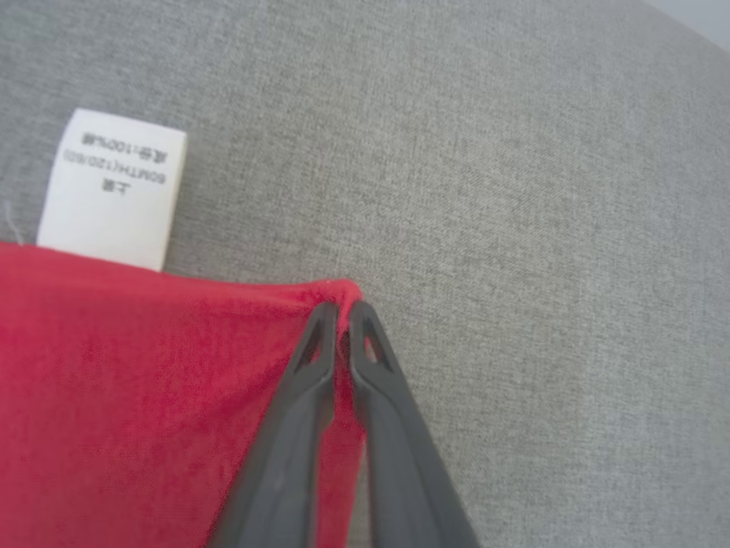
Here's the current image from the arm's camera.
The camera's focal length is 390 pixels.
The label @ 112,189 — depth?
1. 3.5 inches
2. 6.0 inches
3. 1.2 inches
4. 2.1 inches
1
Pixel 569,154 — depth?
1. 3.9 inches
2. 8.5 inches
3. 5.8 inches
3
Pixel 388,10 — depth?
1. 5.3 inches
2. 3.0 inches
1
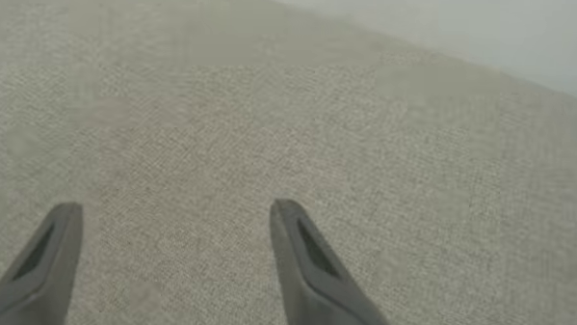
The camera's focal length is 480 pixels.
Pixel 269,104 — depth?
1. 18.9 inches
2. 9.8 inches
2
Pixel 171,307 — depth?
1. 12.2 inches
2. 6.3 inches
2
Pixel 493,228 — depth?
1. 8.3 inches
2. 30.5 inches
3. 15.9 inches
1
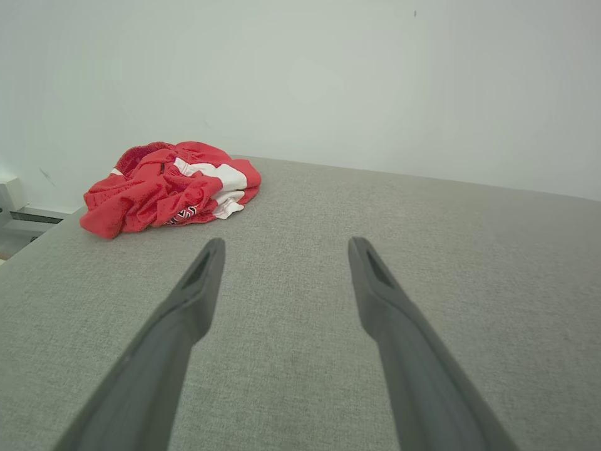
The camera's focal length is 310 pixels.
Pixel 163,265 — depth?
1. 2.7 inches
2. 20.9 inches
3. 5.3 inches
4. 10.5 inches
4
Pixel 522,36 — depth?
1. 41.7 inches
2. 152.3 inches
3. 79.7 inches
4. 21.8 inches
4
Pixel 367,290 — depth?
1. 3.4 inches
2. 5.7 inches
1
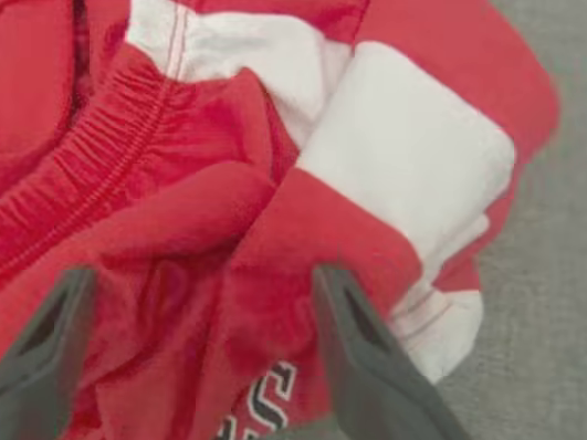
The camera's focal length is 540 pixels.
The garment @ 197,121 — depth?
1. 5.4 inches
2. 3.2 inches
1
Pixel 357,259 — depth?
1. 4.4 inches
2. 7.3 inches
1
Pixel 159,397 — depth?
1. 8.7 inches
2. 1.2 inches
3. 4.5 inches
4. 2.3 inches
3
